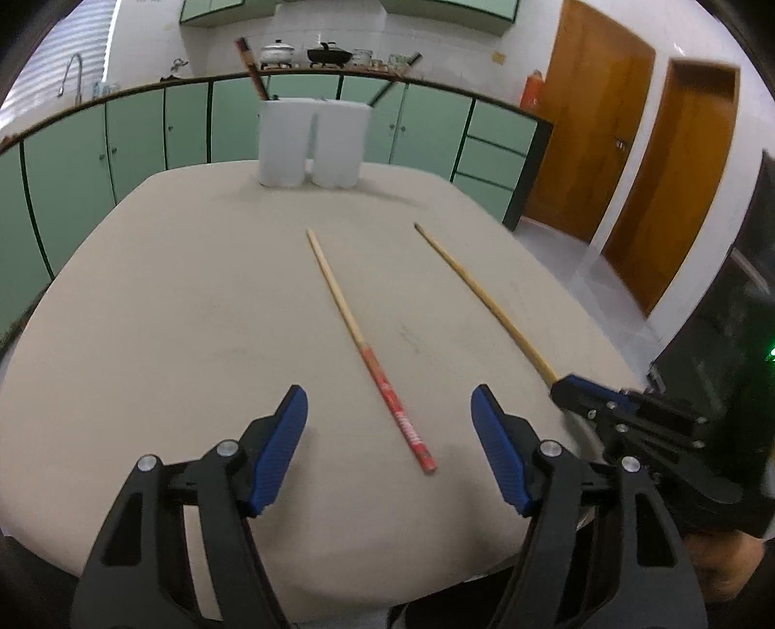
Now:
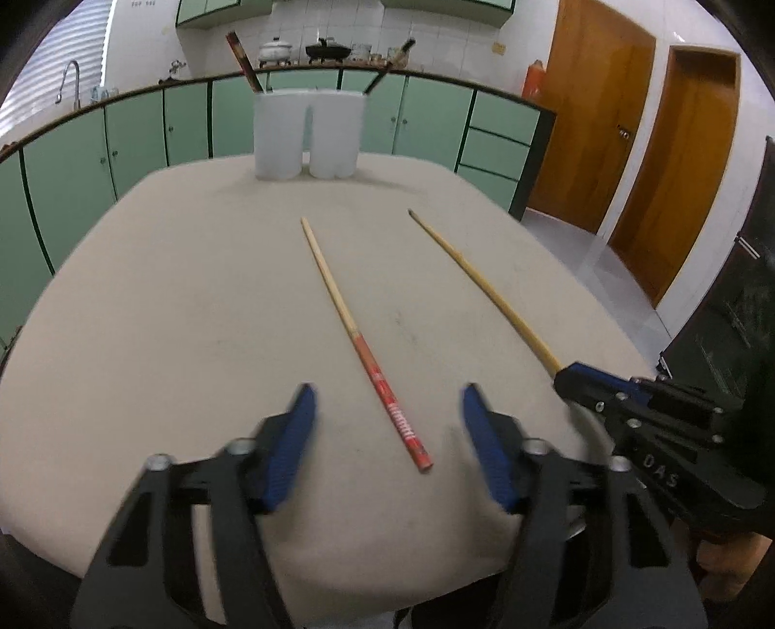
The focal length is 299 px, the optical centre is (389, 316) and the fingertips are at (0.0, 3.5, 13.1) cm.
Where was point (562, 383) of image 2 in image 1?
[558, 393]
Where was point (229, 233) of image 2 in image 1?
[235, 240]
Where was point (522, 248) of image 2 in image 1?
[517, 263]
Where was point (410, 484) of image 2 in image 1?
[415, 486]
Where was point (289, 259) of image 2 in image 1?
[296, 268]
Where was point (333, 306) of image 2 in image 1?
[340, 316]
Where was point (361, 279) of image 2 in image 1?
[367, 291]
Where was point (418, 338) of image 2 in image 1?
[423, 351]
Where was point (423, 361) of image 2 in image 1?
[427, 372]
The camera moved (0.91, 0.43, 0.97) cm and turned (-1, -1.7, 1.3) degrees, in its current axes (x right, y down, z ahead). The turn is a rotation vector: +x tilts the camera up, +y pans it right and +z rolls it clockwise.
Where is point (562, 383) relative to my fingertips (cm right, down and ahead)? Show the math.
Match in image 1: (558, 393)
Lens distortion: too large to triangulate
Depth ≈ 15.4 cm
Right of the camera ≈ 10.4 cm
Down from the camera ≈ 4.0 cm
From the fingertips = (right, down, depth) - fingertips = (10.4, 4.0, 15.4) - (0.0, 3.5, 13.1) = (10.4, 0.5, 2.3) cm
Would the fingertips close on that exact spot? no
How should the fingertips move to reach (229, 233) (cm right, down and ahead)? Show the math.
Match in image 1: (235, 240)
Lens distortion: too large to triangulate
Depth ≈ 23.4 cm
Right of the camera ≈ -14.5 cm
Down from the camera ≈ -7.5 cm
From the fingertips = (right, down, depth) - fingertips = (-14.5, -7.5, 23.4) - (0.0, 3.5, 13.1) = (-14.5, -11.0, 10.3) cm
Would the fingertips close on that exact spot? no
